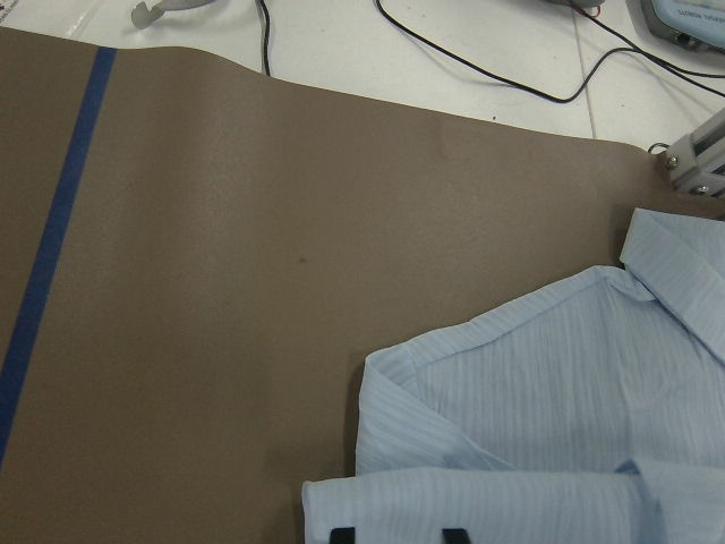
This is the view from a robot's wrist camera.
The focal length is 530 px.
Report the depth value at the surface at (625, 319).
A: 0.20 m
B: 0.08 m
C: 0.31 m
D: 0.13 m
C: 0.31 m

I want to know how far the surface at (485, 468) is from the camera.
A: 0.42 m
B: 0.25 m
B: 0.25 m

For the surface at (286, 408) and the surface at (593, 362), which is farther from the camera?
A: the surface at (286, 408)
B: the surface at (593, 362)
B: the surface at (593, 362)

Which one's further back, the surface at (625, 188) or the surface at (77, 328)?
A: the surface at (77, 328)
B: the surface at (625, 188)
B: the surface at (625, 188)

